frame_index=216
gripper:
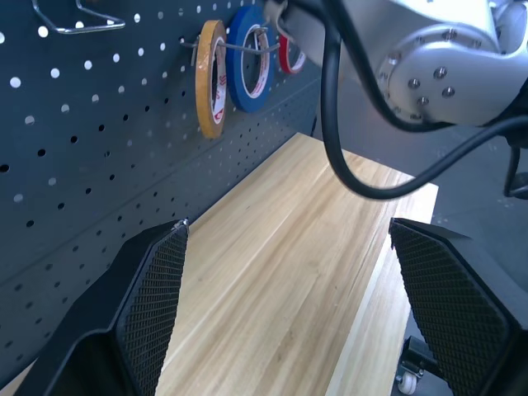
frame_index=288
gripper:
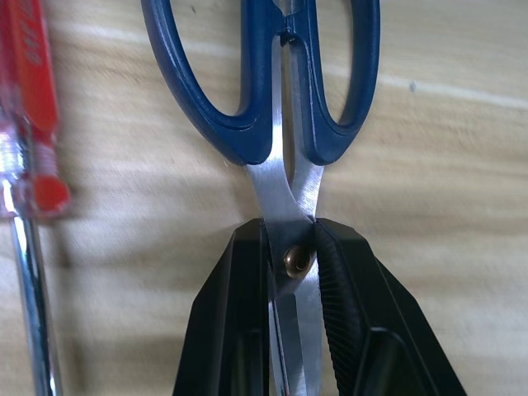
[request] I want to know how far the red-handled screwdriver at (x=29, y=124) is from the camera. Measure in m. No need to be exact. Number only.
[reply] 0.08
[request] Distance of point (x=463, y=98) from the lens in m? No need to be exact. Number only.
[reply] 0.13
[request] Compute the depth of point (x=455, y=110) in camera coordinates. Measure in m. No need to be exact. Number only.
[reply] 0.13
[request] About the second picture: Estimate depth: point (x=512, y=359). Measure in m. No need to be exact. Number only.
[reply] 0.13
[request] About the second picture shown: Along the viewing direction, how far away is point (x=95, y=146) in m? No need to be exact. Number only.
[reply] 0.10
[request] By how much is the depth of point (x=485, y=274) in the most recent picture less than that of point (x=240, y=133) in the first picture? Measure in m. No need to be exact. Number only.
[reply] 0.33
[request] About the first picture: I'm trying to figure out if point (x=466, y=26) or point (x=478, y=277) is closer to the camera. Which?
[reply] point (x=478, y=277)
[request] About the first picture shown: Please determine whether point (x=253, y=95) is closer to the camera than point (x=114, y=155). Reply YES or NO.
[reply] NO
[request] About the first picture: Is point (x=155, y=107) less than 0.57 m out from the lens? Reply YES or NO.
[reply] YES
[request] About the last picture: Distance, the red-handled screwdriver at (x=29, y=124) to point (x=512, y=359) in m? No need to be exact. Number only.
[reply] 0.18
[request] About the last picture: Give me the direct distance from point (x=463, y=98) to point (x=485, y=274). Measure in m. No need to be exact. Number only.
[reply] 0.07
